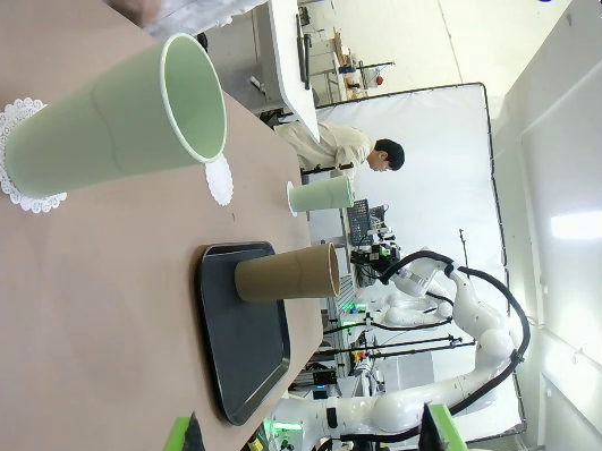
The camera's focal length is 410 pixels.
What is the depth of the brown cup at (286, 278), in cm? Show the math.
True size ≈ 6.9 cm
Opposite edges: (284, 253), (289, 298)
Size in pixels = √((289 - 284)² + (298 - 253)²) = 45 px
Distance from the camera = focal length × true size / size in pixels = 410 × 6.9 / 45 = 62.9 cm
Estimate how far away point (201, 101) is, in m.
0.260
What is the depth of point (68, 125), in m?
0.212
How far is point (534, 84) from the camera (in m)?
3.128
